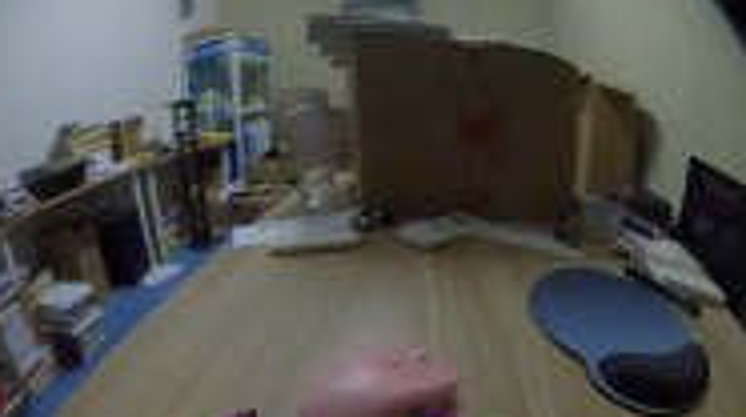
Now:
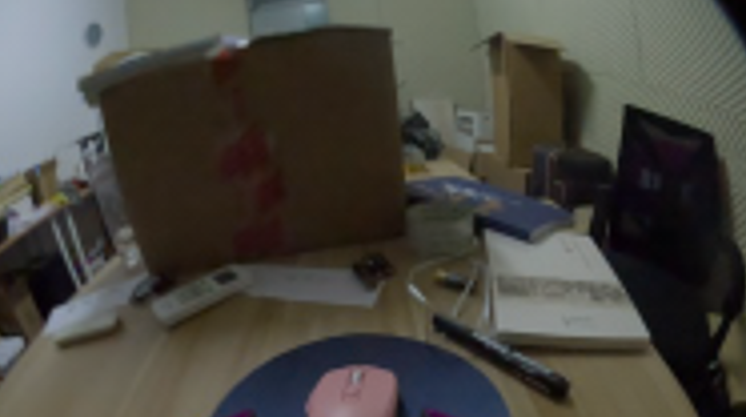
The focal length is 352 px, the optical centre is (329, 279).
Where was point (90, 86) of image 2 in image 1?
[326, 25]
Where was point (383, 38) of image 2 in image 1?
[576, 72]
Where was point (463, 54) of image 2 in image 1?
hidden
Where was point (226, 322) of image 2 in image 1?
[482, 252]
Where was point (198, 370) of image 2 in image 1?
[488, 278]
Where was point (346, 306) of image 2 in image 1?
[567, 254]
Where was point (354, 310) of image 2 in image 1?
[573, 257]
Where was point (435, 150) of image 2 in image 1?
hidden
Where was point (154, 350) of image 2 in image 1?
[426, 264]
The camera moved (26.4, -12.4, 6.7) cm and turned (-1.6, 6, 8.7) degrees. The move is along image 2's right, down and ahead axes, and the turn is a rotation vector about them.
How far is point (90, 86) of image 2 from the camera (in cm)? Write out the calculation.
Same point in image 1: (326, 25)
Lens distortion: too large to triangulate
Depth ≈ 39.4 cm
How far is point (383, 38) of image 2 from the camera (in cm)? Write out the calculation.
Same point in image 1: (576, 72)
Lens distortion: too large to triangulate
Depth ≈ 38.0 cm
